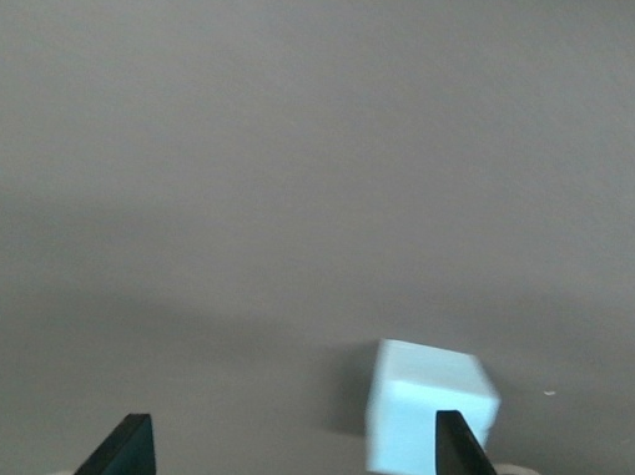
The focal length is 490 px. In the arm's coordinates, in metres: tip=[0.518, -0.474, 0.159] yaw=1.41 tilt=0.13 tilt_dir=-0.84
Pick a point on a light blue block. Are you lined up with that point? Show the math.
Light blue block: pixel (418, 380)
Spot straight below the gripper: (330, 308)
Offset right in the picture ~ 0.052 m
Offset up in the picture ~ -0.025 m
Picture right, in the arm's axes = (cos(yaw), sin(yaw)) = (cos(1.41), sin(1.41)) = (0.160, 0.987)
Picture up, in the arm's axes = (-sin(yaw), cos(yaw)) = (-0.987, 0.160)
Move = offset right * picture right + offset up * picture up = 0.052 * (0.160, 0.987) + (-0.025) * (-0.987, 0.160) = (0.033, 0.047) m
Target = tip + move = (0.518, -0.474) + (0.033, 0.047) = (0.551, -0.427) m
Distance to move = sqrt(0.033**2 + 0.047**2) = 0.057 m
Lined up (within 0.02 m)? 0.057 >= 0.02, so no
